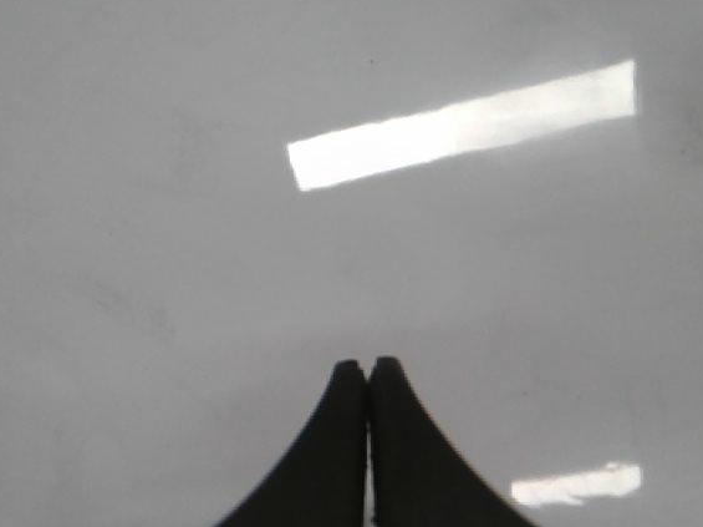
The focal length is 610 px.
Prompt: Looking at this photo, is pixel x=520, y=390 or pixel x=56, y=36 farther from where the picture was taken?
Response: pixel x=56, y=36

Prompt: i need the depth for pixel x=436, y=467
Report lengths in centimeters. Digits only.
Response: 7.8

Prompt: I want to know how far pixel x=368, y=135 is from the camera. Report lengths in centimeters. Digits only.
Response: 20.2

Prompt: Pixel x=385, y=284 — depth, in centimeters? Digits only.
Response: 18.7

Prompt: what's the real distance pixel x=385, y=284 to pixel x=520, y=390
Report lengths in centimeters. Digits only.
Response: 5.0

